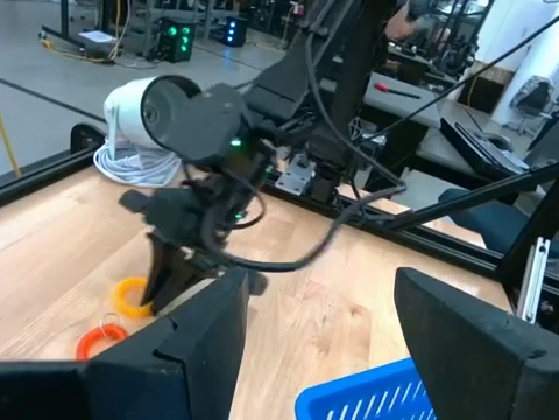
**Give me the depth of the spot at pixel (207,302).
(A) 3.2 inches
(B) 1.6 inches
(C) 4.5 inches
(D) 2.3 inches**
(A)

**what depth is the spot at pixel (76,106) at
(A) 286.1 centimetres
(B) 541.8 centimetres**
(A)

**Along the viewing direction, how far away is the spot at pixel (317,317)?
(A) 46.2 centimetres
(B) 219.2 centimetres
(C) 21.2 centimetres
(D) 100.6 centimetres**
(A)

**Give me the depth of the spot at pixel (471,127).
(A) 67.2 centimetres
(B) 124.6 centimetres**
(B)

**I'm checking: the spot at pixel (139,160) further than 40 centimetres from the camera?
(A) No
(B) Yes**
(B)

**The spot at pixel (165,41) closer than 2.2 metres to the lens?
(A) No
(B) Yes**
(A)

